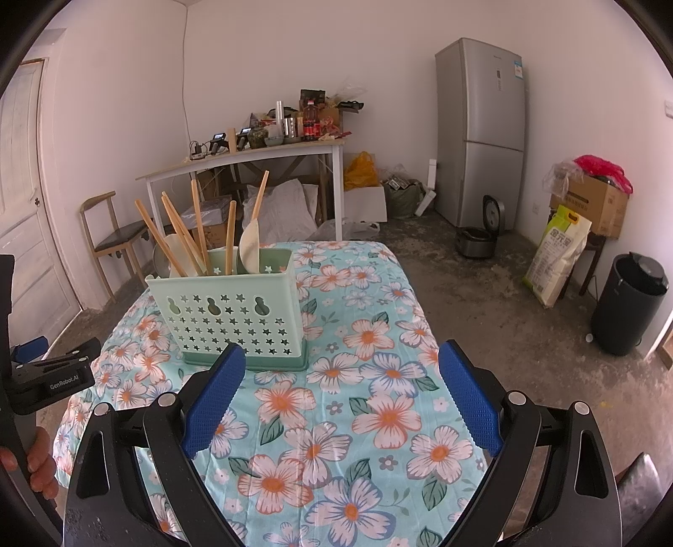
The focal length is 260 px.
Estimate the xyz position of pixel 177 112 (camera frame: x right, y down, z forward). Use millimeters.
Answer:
(-1686, -1659, 1815)

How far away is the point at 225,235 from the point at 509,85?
93.75 inches

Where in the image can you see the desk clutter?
(295,122)

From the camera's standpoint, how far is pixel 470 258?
1.58 meters

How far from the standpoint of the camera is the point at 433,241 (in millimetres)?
1819

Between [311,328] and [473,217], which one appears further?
[473,217]

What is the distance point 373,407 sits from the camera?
0.845ft

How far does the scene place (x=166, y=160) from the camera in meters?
1.82

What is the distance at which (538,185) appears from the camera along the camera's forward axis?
1.56m

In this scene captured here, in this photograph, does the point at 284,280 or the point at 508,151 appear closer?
the point at 284,280

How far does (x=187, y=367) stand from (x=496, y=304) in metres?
1.33

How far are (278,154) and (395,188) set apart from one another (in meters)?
1.23

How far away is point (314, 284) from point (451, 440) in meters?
0.32

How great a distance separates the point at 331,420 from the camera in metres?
0.24

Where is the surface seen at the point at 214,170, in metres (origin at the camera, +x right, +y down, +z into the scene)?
(-1.045, -0.858, 1.777)

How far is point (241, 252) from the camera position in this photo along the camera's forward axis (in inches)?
9.30

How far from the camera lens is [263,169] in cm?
206.3

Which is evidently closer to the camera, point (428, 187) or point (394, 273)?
point (394, 273)
